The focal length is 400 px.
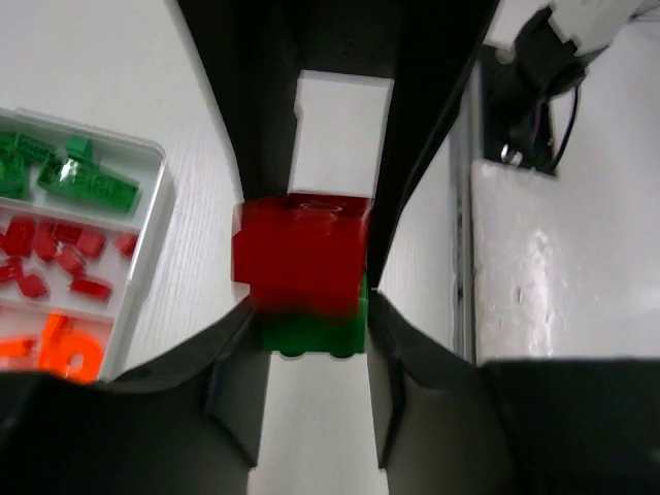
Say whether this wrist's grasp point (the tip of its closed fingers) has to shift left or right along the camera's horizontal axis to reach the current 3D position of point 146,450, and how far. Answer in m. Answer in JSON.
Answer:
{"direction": "left", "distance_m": 0.020}

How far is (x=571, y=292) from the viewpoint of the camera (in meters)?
0.503

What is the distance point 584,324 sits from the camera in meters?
0.494

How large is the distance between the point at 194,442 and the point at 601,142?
2.318 feet

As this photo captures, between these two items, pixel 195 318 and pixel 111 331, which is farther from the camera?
pixel 195 318

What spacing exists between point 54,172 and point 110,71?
0.145 meters

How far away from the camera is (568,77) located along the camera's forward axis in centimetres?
44.7

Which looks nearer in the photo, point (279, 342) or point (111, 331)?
point (279, 342)

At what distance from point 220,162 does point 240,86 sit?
348mm

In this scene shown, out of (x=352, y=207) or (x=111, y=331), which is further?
(x=111, y=331)

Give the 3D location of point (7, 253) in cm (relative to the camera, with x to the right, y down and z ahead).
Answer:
(-28.2, 0.0, 34.6)

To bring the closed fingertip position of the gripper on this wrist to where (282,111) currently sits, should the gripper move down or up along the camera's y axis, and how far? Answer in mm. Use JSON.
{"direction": "up", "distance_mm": 62}

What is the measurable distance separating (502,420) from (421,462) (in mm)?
33

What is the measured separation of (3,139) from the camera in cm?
36.2

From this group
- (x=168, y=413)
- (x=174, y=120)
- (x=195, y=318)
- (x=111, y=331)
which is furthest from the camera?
(x=174, y=120)

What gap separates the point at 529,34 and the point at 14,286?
0.575 m

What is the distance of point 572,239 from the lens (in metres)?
0.528

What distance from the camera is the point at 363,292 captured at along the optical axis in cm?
12.2

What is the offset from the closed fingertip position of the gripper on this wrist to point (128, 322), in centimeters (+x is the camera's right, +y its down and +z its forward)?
(-18.1, 4.7, 21.7)

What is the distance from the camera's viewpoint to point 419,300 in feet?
1.475

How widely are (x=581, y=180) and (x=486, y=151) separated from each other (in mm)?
155

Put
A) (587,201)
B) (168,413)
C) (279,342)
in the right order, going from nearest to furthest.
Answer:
(168,413) → (279,342) → (587,201)

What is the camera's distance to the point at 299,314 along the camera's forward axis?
12.3cm

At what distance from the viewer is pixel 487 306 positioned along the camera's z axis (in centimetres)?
46.6

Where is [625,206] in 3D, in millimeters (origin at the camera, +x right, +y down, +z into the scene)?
(418, -66, 571)

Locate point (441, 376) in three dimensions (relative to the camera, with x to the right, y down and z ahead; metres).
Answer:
(0.019, 0.021, 0.069)

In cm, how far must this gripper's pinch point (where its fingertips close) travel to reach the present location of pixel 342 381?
27.7
